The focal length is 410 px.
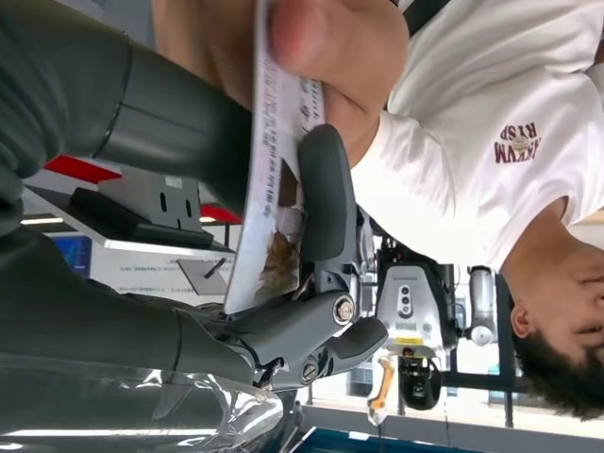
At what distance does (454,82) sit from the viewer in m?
0.635

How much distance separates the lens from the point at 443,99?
2.093 ft

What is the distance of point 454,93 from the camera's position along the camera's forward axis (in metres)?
0.631

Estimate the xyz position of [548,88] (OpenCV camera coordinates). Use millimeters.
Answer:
(376, -211, 617)

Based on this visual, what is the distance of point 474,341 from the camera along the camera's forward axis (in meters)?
1.709

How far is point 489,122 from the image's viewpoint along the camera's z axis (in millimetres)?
601

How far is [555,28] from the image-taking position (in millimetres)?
611

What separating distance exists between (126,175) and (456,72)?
79.5 centimetres

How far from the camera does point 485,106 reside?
1.991 feet

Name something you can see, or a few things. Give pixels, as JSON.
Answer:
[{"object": "ID card", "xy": [266, 188]}]

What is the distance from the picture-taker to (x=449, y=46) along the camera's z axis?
2.104ft

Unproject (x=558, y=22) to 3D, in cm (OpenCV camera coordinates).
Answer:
(38.5, -30.7, 60.9)
